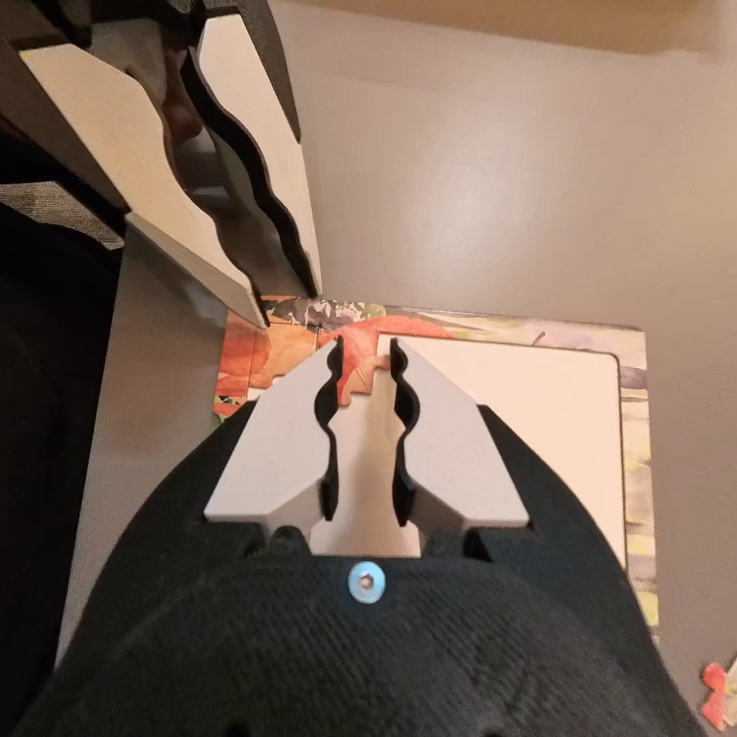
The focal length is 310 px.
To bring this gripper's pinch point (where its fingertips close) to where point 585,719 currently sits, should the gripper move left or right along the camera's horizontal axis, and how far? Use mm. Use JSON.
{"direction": "right", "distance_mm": 26}

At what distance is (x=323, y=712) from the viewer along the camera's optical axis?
0.038 m

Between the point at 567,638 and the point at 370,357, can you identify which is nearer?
the point at 567,638

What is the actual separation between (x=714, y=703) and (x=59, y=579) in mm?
297

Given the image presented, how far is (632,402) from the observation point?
157 mm

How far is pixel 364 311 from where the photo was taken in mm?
164

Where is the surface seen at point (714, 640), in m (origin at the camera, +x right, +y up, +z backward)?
(0.157, -0.124, -0.140)

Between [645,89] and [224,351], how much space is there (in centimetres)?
28.9

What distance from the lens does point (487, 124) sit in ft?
0.596

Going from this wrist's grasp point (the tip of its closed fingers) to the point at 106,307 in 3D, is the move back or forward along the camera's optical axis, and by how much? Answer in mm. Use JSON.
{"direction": "forward", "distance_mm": 25}

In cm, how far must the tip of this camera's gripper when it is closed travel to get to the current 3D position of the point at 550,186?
13.8

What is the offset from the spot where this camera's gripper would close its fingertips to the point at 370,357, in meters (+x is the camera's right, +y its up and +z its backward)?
(0.001, -0.009, -0.008)

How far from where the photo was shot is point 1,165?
0.220 metres

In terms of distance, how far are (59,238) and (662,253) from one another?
36.4 centimetres

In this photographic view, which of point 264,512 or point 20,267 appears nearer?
point 264,512

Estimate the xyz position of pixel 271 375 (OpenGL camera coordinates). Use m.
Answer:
(-0.050, -0.003, -0.159)

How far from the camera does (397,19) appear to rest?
192mm

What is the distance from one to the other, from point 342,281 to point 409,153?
0.086 meters

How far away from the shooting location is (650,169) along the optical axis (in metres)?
0.177

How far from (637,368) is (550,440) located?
0.197 feet

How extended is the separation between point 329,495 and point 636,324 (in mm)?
184

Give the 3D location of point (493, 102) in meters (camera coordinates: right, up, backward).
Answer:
(0.074, 0.158, -0.184)

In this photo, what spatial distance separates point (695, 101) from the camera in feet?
0.603

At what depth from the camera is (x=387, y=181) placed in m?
0.176

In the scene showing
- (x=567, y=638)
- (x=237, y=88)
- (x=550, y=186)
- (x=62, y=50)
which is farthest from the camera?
(x=550, y=186)

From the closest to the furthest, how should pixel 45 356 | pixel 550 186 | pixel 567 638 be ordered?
pixel 567 638
pixel 45 356
pixel 550 186

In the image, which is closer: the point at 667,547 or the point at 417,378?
the point at 417,378
